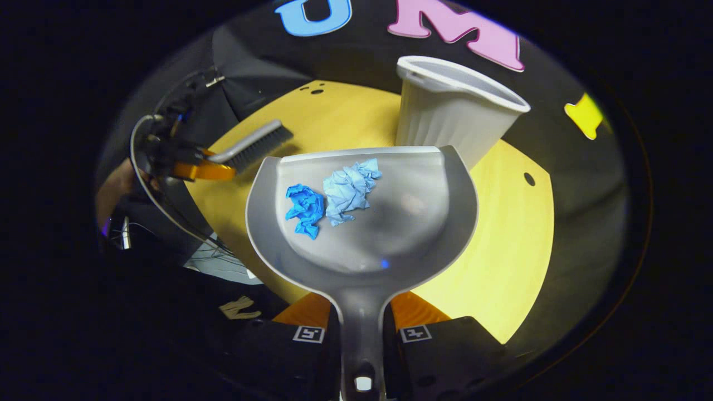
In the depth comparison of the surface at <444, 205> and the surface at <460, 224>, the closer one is the surface at <460, 224>.
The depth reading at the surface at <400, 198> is 15.5 centimetres.
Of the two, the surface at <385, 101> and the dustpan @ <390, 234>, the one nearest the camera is the dustpan @ <390, 234>.
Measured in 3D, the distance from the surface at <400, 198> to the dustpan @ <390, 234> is 3.7 centimetres.
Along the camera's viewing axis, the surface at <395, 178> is 16.0 centimetres out.
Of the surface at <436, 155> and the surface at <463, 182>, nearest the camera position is the surface at <463, 182>.
